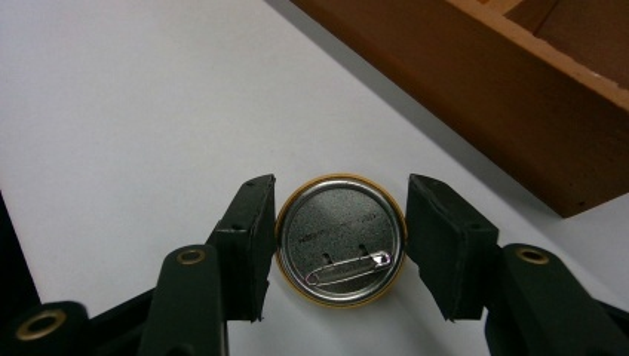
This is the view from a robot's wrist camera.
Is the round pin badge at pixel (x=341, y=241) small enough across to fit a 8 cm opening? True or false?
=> true
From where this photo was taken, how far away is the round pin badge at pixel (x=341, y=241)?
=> 3.6 in
